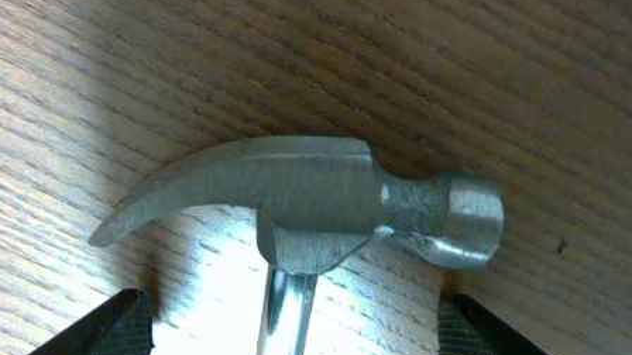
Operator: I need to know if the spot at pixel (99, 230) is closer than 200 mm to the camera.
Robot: Yes
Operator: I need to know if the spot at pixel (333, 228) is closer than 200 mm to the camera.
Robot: Yes
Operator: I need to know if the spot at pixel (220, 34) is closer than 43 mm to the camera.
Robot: No
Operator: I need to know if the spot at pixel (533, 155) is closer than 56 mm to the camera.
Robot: No
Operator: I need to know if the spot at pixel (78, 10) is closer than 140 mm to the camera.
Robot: Yes
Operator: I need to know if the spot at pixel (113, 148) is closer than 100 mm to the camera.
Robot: Yes
